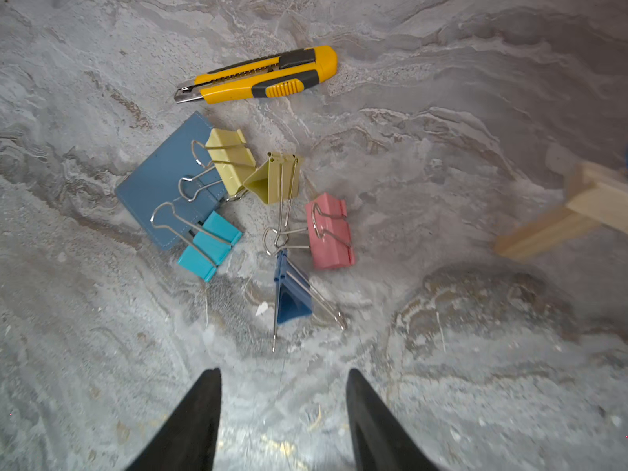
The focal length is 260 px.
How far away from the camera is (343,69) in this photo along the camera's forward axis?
0.256 meters

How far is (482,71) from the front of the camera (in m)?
0.244

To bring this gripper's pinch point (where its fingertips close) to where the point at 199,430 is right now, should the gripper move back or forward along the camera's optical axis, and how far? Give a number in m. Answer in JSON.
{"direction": "back", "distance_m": 0.025}

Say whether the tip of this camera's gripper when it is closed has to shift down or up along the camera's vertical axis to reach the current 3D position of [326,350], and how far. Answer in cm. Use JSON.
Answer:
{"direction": "down", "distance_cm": 3.6}

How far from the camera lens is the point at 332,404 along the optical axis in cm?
20.6

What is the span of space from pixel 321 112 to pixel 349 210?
0.094 m

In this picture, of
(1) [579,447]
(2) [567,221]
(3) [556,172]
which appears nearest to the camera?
(2) [567,221]

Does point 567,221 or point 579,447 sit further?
point 579,447

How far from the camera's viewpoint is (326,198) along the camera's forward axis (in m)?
0.203

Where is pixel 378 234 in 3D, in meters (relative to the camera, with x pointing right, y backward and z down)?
(0.052, -0.226, -0.001)

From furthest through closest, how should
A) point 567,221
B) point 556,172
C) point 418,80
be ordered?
point 418,80, point 556,172, point 567,221

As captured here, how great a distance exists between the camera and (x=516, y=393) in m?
0.201

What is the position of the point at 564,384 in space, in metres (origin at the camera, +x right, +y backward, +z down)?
(0.166, -0.200, 0.093)

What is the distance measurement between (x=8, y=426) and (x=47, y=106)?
0.326 meters

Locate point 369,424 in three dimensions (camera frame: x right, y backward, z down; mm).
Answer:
(14, -73, 47)

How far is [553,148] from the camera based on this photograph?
0.228 meters

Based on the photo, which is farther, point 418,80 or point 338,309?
point 418,80

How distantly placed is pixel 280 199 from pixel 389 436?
0.162m

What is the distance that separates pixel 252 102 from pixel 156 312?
0.689 ft

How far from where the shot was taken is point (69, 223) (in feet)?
0.826

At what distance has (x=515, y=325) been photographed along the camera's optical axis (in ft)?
0.682

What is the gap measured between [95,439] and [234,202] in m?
0.232

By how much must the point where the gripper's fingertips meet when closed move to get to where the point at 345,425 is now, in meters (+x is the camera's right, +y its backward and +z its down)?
(0.033, -0.108, 0.083)

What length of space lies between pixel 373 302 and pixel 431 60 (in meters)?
0.209

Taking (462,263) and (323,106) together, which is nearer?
(462,263)

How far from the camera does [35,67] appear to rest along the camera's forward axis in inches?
11.63

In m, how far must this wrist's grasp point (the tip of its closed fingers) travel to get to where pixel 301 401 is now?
0.133
